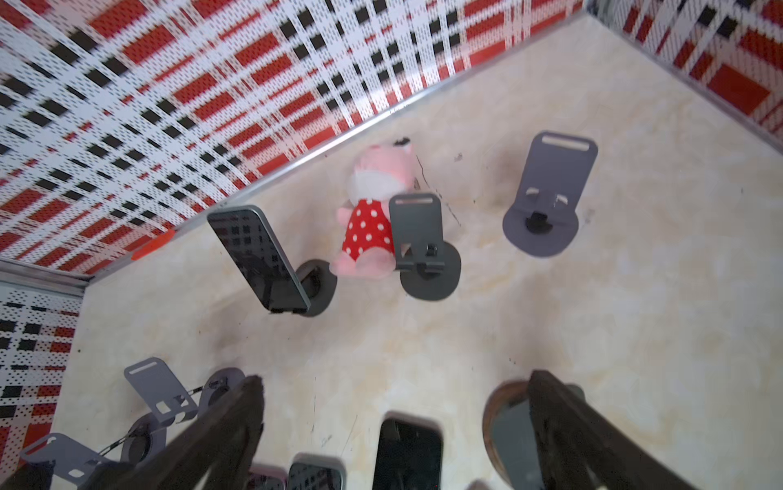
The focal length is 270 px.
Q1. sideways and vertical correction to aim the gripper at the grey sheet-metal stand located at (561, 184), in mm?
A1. 171mm to the right and 8mm up, roughly.

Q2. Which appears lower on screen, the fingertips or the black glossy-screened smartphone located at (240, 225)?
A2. In the shot, the fingertips appear lower than the black glossy-screened smartphone located at (240, 225).

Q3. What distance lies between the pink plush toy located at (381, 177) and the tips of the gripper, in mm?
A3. Close to 288mm.

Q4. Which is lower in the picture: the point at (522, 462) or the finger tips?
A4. In the picture, the point at (522, 462) appears lower than the finger tips.

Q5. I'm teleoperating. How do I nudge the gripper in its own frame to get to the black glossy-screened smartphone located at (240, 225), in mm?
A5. Go 164mm to the left, 33mm down and 208mm forward.

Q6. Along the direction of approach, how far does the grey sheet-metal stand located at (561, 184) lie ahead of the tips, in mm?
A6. Around 209mm to go.

